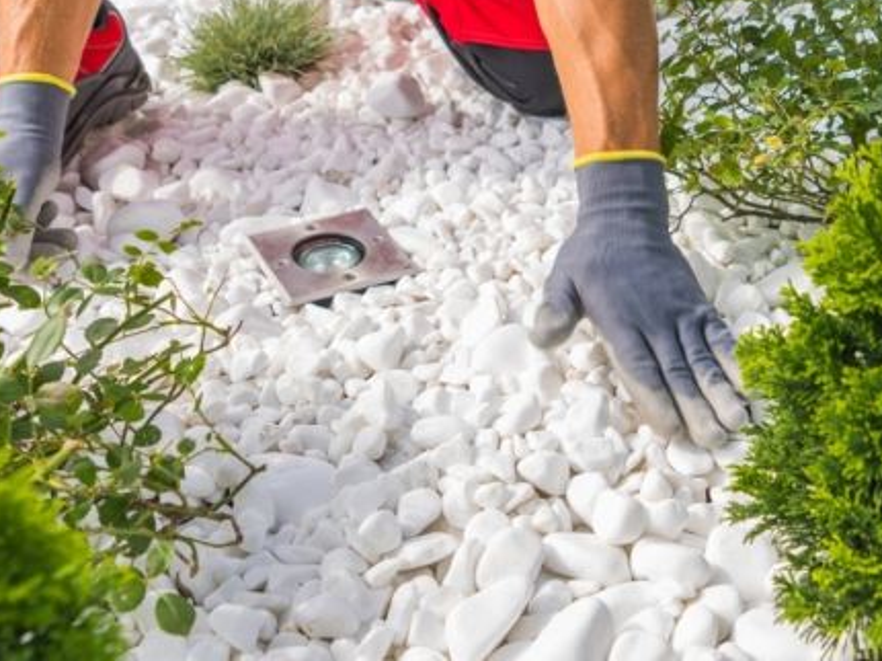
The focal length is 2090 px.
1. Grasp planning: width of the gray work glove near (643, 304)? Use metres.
0.13 metres.
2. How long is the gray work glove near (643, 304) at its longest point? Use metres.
0.24 metres.
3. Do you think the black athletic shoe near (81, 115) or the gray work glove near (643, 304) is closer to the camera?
The gray work glove.
